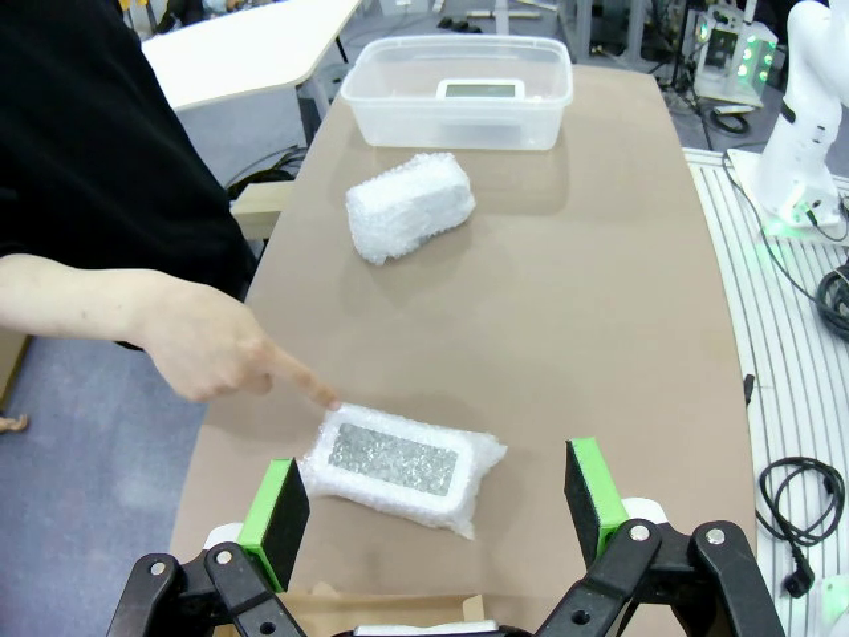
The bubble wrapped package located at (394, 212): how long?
151 millimetres

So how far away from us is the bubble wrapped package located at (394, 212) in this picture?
536 millimetres

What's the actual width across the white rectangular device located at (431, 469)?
67 millimetres

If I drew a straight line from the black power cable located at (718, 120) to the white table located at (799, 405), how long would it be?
2059 millimetres

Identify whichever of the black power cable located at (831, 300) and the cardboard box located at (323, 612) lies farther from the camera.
the black power cable

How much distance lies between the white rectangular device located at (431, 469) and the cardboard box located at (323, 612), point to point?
177 millimetres

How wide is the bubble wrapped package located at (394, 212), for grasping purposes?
93 millimetres

